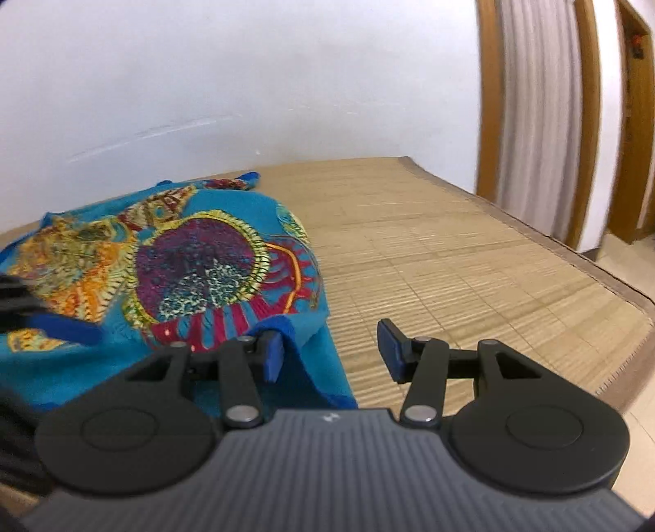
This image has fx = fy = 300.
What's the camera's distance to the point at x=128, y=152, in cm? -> Approx. 62.5 centimetres.
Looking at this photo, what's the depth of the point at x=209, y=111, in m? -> Approx. 0.642 metres.
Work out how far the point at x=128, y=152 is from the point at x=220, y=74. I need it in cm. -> Approx. 31.8 centimetres.
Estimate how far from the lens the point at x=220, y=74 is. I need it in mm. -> Approx. 598 millimetres.
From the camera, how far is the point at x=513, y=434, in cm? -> Approx. 4.8 centimetres.
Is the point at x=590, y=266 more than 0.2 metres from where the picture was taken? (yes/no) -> Yes.
